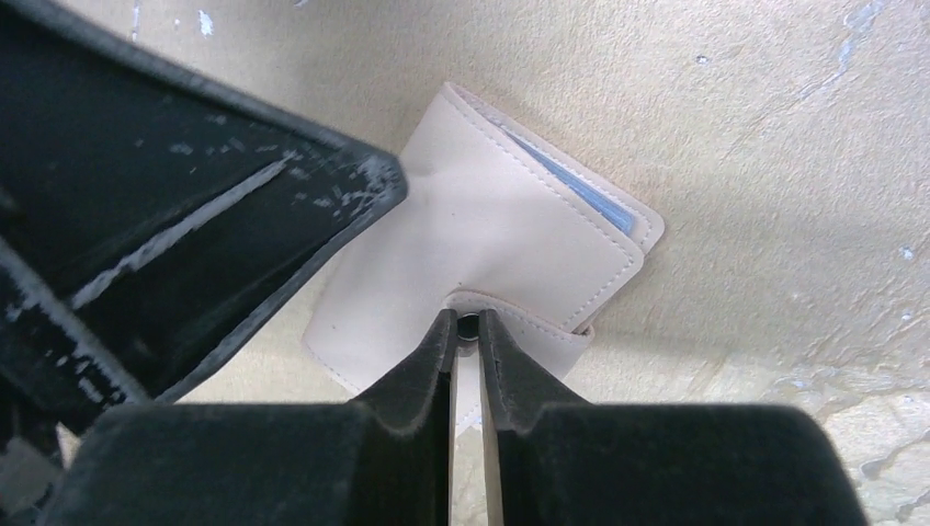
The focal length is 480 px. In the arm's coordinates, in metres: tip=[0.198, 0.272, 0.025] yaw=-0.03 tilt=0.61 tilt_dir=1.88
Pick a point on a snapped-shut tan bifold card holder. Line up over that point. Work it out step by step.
Snapped-shut tan bifold card holder: at (514, 236)
Where the gripper would land: (481, 298)
Offset right in the picture ~ 0.012 m
Offset up in the picture ~ 0.025 m
Picture right, in the arm's axes = (cos(yaw), sin(yaw)) = (cos(-0.03), sin(-0.03)) = (1.000, -0.030)
Picture up, in the arm's axes = (-sin(yaw), cos(yaw)) = (0.030, 1.000)
Move = offset right * picture right + offset up * picture up = 0.012 * (1.000, -0.030) + 0.025 * (0.030, 1.000) = (0.013, 0.025) m
Target = tip + move = (0.198, 0.272) + (0.013, 0.025) = (0.211, 0.297) m
Distance to move = sqrt(0.013**2 + 0.025**2) = 0.028 m
Lined up already (within 0.02 m)? 0.028 >= 0.02, so no
